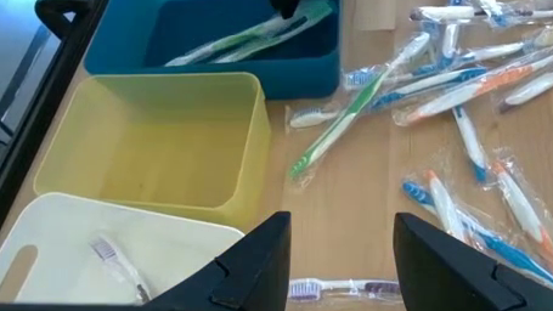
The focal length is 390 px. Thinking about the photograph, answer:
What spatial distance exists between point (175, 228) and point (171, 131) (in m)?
0.15

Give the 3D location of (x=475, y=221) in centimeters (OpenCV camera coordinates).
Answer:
(15.7, 5.2, 29.8)

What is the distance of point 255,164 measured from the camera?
0.34 m

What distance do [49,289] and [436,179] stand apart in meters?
0.33

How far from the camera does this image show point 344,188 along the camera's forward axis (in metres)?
0.34

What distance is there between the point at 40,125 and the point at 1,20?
215.7 centimetres

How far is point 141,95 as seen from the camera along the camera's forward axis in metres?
0.41

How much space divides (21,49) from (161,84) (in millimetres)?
2014

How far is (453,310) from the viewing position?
0.226 ft

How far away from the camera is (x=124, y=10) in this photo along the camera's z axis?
457 millimetres

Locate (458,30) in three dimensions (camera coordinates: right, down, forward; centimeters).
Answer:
(18.1, -12.4, 37.8)

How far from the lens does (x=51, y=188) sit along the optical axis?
350mm

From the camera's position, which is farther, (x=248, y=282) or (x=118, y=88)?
(x=118, y=88)

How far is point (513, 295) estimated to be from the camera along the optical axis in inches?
2.33

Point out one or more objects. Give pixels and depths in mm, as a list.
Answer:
- white bin (60, 241): 328 mm
- toothbrush (112, 260): 349 mm

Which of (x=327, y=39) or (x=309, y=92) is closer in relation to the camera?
(x=309, y=92)

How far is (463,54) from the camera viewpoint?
367mm

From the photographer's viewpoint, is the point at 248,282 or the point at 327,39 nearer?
the point at 248,282
